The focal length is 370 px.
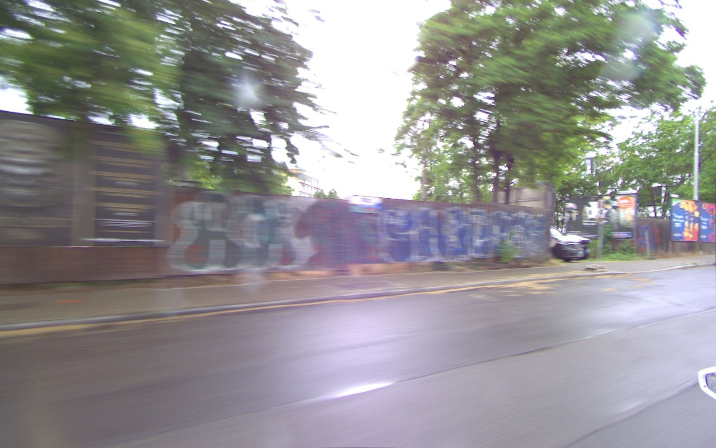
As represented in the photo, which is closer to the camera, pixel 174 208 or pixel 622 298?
pixel 622 298

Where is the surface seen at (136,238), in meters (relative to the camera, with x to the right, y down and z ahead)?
(-5.17, 0.25, 8.46)

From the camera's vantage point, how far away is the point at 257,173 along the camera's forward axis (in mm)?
9779

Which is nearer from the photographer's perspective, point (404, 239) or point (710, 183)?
point (404, 239)

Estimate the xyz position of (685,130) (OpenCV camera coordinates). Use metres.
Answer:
(30.09, -8.50, 33.98)

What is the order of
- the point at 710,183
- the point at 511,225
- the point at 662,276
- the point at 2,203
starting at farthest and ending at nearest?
1. the point at 710,183
2. the point at 511,225
3. the point at 662,276
4. the point at 2,203

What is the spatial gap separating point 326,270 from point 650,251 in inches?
838

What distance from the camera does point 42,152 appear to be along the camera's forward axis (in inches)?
296

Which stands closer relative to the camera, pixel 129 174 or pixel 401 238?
pixel 129 174

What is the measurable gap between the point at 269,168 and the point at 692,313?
29.2ft

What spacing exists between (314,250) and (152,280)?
4.20 m

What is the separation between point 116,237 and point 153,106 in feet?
10.6

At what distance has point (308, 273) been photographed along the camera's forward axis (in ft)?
31.9

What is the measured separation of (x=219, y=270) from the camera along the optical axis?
9202mm

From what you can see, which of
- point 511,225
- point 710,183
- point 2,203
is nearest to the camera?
point 2,203

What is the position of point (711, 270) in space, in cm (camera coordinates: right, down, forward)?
(1291, 156, 1351)

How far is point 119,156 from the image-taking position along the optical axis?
8.22 meters

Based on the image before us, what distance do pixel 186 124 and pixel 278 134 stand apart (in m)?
2.22

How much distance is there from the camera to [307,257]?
34.8 feet

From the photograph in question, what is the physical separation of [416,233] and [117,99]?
30.1 feet

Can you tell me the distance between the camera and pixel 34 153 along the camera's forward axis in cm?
747

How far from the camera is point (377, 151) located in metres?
28.2

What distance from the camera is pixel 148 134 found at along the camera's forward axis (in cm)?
658
